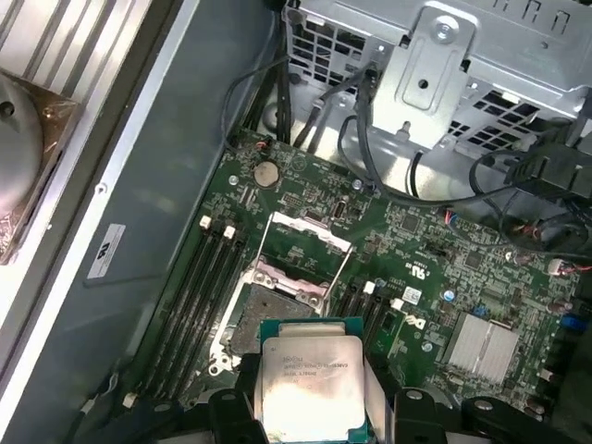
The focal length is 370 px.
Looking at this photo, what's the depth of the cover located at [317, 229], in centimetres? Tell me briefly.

The camera sees the cover located at [317, 229] at a depth of 25.0 centimetres.

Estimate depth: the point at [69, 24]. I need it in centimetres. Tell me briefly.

The point at [69, 24] sits 33.8 centimetres from the camera.

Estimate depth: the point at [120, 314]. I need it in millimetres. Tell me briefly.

From where the picture was taken, the point at [120, 314] is about 241 millimetres away.

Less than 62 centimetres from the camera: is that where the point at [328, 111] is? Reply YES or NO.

YES

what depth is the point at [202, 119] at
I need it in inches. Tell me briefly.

From the lens, the point at [202, 119] is about 9.4 inches away.

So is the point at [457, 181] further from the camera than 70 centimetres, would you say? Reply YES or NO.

NO

